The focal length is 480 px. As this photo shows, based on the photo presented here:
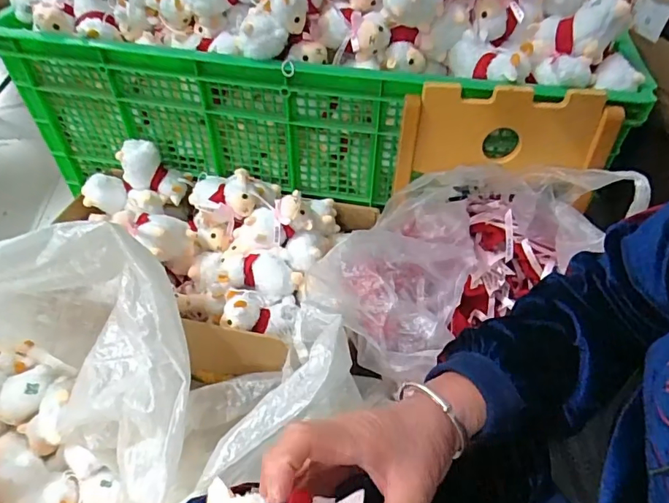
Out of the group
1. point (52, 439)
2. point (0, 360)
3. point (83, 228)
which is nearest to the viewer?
point (83, 228)

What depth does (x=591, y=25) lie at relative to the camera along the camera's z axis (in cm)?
63.7

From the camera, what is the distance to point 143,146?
79.0cm

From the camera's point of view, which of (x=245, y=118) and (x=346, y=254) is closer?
(x=346, y=254)

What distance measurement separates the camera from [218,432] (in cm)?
64.3

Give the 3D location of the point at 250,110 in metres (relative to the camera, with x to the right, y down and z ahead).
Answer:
(-0.138, -0.231, 0.783)

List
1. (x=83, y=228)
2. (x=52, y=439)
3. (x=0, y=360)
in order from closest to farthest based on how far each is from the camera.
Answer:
(x=83, y=228)
(x=52, y=439)
(x=0, y=360)

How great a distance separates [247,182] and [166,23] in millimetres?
276

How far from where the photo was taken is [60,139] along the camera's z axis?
0.882 meters

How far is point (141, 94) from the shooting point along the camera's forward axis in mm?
786

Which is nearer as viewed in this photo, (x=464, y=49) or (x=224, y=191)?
(x=464, y=49)

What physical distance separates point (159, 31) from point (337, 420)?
27.39 inches

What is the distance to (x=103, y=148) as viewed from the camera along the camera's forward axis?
893 mm

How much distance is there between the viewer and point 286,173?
2.775 ft

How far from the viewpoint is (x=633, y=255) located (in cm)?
38.0

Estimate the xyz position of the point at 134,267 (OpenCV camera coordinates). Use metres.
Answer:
(-0.245, 0.020, 0.588)

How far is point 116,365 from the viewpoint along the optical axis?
0.622 metres

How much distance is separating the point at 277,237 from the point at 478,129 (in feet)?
1.098

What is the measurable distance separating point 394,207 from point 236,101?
312mm

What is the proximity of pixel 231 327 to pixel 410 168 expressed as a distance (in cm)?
34.3

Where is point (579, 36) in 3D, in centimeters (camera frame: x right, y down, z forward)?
(32.6, -28.5, 63.8)

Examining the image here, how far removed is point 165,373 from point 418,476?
382mm

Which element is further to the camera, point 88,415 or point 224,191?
point 224,191
